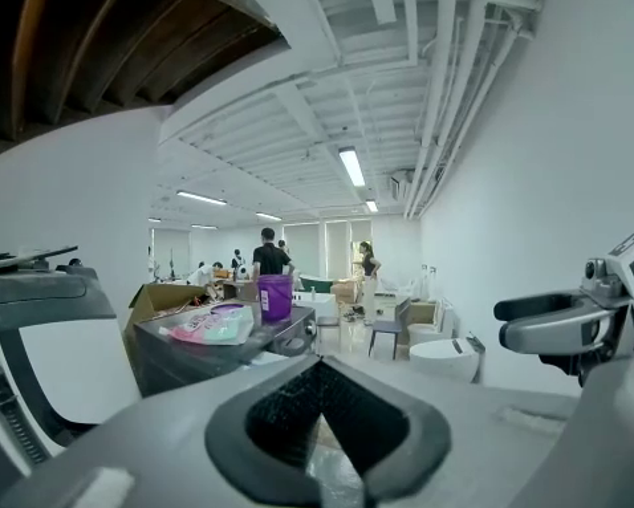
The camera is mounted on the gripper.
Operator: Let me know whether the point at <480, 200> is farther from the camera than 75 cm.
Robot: Yes
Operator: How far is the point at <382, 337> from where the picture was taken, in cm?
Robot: Approximately 295.5 cm
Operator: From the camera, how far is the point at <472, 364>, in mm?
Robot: Approximately 1357 mm
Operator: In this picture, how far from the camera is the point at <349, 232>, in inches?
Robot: Approximately 197.0 in
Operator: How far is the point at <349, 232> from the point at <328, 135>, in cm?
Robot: Approximately 296.1 cm
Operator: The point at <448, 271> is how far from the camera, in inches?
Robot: Approximately 106.6 in
